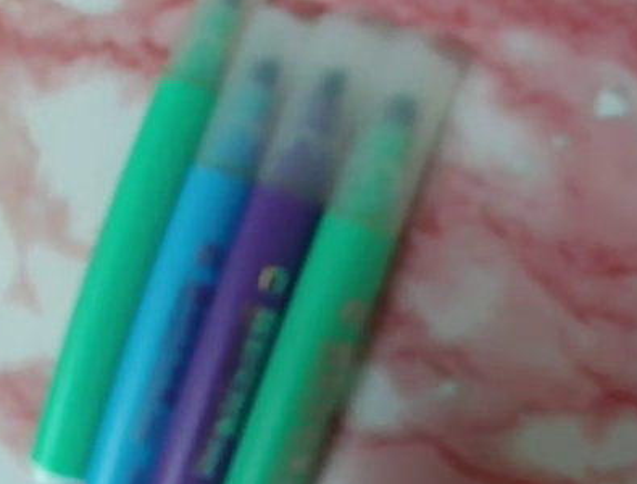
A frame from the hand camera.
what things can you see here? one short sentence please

there are four capped markers, two green, one blue and one purple, on a pink and white marbled surface.

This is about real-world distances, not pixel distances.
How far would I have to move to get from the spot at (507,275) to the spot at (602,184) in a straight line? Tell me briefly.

About 2.6 centimeters apart.

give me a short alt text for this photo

colorful capped markers on a marbled surface

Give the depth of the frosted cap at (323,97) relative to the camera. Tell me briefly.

About 13.2 centimeters from the camera.

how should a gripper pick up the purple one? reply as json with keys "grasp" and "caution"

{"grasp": "close the jaws across the narrow width of the barrel", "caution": "it sits close between its neighbours, so separate them first and don't pull on the cap"}

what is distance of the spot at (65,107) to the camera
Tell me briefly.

It's roughly 16.4 centimeters from the lens.

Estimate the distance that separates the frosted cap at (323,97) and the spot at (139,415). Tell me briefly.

About 7.5 centimeters, straight-line.

